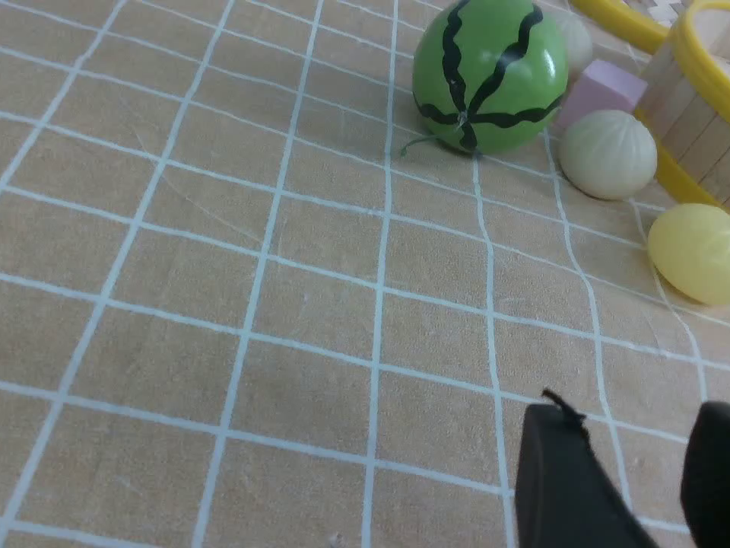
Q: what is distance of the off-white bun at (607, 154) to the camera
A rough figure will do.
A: 36 cm
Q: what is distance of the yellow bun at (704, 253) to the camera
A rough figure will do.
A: 32 cm
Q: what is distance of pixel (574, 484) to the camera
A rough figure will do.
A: 9 cm
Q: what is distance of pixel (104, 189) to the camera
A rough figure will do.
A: 26 cm
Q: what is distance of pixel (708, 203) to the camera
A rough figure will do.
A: 39 cm
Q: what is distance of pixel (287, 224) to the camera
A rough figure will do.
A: 28 cm
